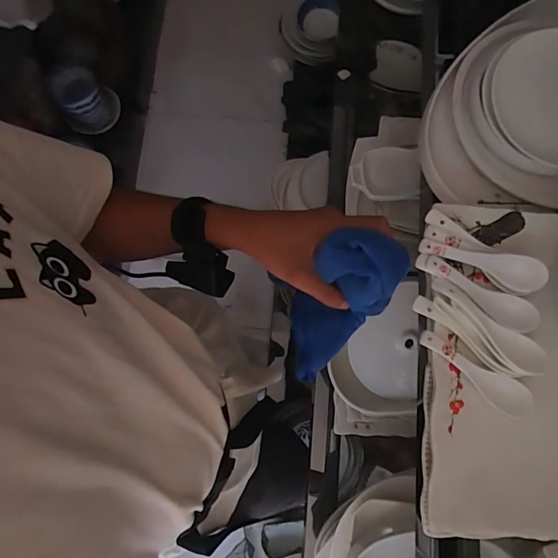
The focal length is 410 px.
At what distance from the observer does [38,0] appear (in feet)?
3.323

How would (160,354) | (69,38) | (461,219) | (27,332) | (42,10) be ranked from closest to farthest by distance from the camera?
(27,332) → (160,354) → (461,219) → (42,10) → (69,38)

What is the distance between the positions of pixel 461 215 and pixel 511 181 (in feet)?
0.373

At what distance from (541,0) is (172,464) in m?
0.700

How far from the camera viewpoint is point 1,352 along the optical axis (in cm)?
21.4

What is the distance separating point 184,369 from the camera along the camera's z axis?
0.374m

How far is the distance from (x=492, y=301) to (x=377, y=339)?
0.281m

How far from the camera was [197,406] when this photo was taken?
0.379 meters

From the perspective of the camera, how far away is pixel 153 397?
1.084 ft

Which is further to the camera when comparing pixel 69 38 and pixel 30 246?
pixel 69 38

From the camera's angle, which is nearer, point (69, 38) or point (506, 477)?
point (506, 477)

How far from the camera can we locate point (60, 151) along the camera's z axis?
351mm

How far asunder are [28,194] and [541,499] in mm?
526

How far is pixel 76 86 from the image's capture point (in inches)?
56.32

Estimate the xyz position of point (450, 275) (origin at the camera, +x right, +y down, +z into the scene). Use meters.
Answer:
(0.178, -0.003, 0.428)

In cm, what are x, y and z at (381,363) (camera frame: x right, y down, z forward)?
(17.3, 14.4, 69.8)

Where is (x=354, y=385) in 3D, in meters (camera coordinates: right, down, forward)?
(0.128, 0.180, 0.700)

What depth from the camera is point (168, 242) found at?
17.17 inches

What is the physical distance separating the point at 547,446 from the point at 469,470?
0.087m

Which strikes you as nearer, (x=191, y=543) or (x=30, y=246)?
(x=30, y=246)

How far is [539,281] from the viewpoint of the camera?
1.394 feet

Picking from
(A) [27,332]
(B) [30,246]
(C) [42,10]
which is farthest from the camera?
(C) [42,10]
